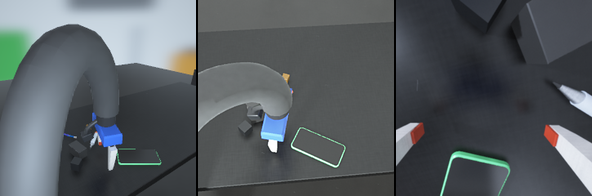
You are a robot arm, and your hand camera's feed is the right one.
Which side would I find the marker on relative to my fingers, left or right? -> right
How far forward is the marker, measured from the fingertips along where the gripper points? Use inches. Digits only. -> 0.4
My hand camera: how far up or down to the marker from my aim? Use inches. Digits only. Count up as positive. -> 0.8
